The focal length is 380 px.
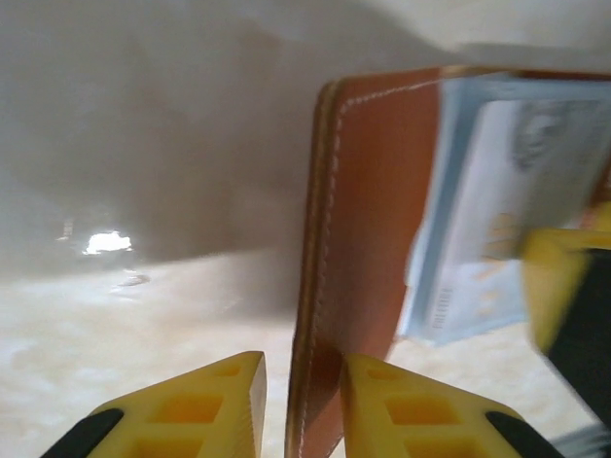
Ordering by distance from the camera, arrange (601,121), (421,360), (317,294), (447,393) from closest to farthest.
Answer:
(447,393)
(317,294)
(601,121)
(421,360)

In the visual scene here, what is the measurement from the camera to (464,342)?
0.18 meters

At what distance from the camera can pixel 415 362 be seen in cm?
17.3

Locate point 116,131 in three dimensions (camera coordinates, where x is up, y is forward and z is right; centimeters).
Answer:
(2.3, 9.1, -4.6)

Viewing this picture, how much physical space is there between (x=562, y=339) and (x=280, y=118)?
102mm

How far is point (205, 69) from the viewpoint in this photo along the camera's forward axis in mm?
91

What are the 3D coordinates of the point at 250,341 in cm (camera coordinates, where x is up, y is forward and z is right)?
(-4.0, 13.6, -2.0)

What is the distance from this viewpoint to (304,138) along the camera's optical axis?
0.11 m

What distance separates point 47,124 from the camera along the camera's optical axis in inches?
3.39

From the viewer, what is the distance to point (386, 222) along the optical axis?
109 mm

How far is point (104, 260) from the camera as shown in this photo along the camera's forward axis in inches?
4.14

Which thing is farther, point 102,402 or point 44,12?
point 102,402

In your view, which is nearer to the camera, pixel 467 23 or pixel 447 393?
pixel 447 393

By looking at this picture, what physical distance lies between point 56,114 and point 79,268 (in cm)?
4.2

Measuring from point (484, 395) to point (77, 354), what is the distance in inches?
7.78

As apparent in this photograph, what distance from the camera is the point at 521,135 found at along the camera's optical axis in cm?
11.1

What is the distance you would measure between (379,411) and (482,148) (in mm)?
79

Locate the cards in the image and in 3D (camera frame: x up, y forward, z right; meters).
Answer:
(512, 209), at (0.006, 0.125, 0.067)
